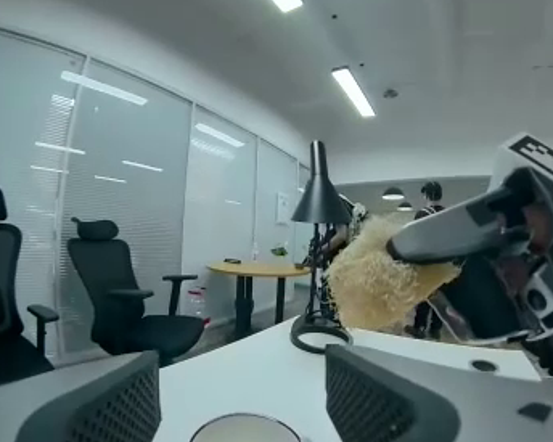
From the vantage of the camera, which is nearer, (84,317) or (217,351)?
(217,351)

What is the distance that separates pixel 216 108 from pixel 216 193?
0.986 meters

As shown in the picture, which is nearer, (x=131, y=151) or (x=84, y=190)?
(x=84, y=190)

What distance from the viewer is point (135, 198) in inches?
70.19

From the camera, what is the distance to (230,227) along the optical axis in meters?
2.721

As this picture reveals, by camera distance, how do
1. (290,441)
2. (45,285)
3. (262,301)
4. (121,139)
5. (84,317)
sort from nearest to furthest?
(290,441) → (45,285) → (84,317) → (121,139) → (262,301)

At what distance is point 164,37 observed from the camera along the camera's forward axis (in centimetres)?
197.6

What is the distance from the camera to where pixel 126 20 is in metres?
1.606

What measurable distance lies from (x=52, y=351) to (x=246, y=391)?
1844 mm

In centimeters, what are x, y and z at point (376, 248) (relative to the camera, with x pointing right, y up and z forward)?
(7.5, -2.0, 17.7)

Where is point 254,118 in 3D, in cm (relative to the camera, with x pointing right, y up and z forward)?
(-27.4, 142.0, 320.2)

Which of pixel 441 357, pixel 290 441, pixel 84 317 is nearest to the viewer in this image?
pixel 290 441

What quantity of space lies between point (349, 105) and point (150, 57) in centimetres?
360.4

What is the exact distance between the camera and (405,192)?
5238 millimetres

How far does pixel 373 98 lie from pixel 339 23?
77.85 inches

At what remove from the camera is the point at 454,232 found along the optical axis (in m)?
0.155

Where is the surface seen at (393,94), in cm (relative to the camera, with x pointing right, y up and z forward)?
(152.1, 161.8, 285.0)

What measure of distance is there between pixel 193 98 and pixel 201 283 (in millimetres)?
1929

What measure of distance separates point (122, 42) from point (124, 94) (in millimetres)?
525

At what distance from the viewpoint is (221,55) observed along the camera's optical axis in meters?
2.644

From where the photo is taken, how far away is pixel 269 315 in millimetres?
2956

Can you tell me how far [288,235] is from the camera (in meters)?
3.789
